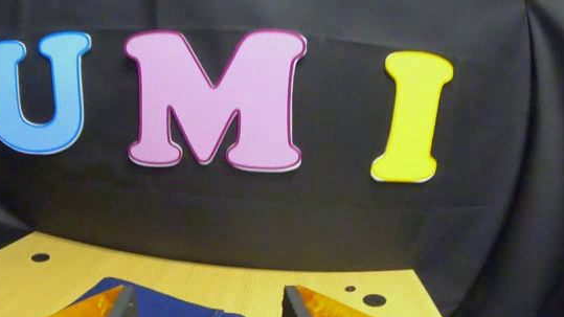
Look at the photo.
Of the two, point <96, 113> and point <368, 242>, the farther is point <368, 242>.
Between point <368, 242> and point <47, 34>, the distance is 95.4 centimetres.
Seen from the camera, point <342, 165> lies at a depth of 71.2 centimetres.
